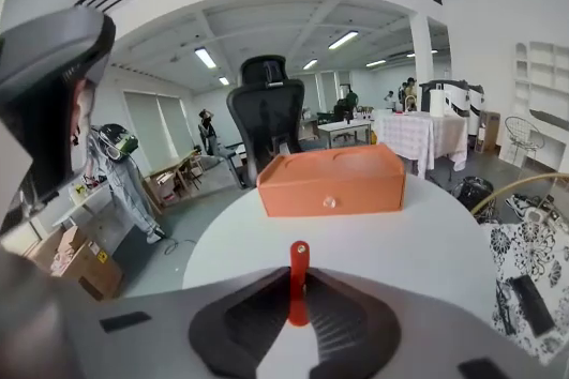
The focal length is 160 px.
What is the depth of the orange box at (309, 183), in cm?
25.3
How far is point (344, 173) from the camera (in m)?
0.243
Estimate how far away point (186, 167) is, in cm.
339.6
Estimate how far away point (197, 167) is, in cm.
403.5
